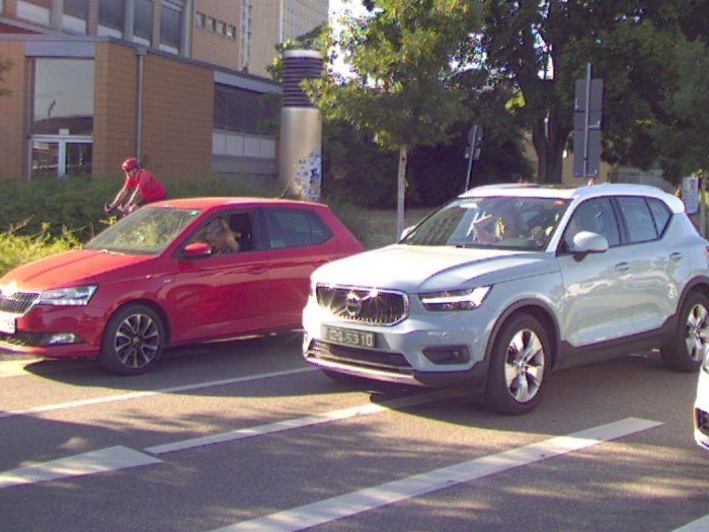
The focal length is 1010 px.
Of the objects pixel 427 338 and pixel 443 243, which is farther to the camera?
pixel 443 243

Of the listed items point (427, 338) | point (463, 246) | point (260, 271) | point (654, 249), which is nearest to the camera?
point (427, 338)

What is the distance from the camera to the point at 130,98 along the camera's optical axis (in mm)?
27770

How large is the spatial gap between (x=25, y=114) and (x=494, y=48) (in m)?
15.8

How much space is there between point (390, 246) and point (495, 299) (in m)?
1.17

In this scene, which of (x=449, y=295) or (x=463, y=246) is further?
(x=463, y=246)

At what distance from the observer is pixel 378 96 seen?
52.4 feet

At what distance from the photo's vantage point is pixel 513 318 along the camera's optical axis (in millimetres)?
7082

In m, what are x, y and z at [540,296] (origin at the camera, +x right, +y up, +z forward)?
(1.32, -0.20, 7.28)

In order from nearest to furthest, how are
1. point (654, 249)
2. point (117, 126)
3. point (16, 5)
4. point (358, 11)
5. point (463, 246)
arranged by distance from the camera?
point (463, 246) < point (654, 249) < point (358, 11) < point (117, 126) < point (16, 5)

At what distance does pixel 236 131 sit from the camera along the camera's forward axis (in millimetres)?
34903

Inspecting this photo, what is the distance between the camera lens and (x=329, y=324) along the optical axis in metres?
7.55

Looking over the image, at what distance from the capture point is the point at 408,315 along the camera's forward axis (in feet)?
22.9

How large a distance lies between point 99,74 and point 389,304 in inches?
845

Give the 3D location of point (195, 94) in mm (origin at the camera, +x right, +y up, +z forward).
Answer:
(-5036, 5226, 31380)

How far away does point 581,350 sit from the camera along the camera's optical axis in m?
7.76

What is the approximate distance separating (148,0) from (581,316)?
49.7 metres

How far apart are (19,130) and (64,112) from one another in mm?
2421

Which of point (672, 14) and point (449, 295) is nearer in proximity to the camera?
point (449, 295)

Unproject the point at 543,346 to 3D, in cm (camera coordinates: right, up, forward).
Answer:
(137, -55, 743)

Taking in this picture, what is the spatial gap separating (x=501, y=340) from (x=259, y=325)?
310 centimetres

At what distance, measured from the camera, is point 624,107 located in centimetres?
3336

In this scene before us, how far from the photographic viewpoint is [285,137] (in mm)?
22383
